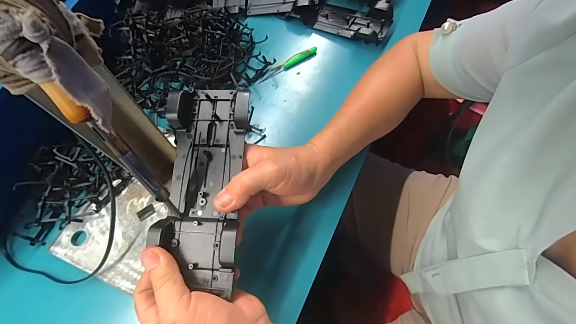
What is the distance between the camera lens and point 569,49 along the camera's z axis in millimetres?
194

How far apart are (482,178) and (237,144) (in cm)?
23.0

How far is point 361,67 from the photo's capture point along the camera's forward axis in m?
0.436

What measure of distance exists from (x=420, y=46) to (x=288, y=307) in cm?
33.3

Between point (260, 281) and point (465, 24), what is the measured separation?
0.349 metres

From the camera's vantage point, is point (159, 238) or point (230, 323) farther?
point (159, 238)

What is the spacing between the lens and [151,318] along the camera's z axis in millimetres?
217

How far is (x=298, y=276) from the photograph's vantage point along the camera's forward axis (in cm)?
29.5

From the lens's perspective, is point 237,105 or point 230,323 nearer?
point 230,323

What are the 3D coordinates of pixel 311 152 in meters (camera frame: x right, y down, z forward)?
(0.024, -0.010, 0.274)

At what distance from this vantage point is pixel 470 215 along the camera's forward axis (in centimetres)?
25.9

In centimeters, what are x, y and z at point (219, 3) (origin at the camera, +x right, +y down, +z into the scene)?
(-12.8, -29.7, 49.6)

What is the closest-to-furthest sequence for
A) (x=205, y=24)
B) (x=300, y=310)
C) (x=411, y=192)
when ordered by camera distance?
(x=300, y=310) < (x=205, y=24) < (x=411, y=192)

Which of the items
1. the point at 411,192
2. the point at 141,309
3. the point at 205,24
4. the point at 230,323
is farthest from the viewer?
the point at 411,192

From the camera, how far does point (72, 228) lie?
0.323 metres

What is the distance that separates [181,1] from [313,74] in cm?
27.7

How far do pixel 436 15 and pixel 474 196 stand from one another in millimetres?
1013

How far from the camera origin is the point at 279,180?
0.238 metres

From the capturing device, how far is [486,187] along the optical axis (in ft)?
0.793

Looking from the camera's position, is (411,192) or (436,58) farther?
(411,192)

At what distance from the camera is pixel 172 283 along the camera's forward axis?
0.684 feet

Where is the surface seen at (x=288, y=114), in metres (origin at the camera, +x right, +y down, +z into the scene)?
(0.000, -0.070, 0.393)

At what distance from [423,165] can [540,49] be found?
2.529 feet
